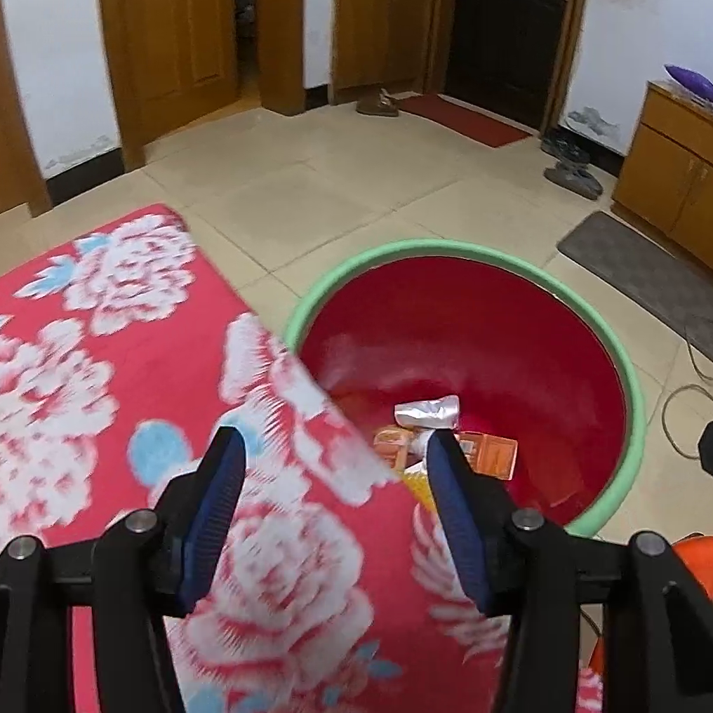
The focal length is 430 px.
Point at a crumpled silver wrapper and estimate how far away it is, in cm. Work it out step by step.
Pixel: (427, 412)
Edges: (393, 414), (459, 411)
Span in pixels = √((459 − 393)² + (414 − 411)²) = 66 px
Physical span ≈ 7.3 cm
Depth = focal length × physical span / span in pixels = 430 × 7.3 / 66 = 47.6 cm
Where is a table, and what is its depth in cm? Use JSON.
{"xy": [66, 396], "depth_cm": 21.7}
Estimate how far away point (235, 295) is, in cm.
28.1
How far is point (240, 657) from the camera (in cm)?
13.3
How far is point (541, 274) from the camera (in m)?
0.312
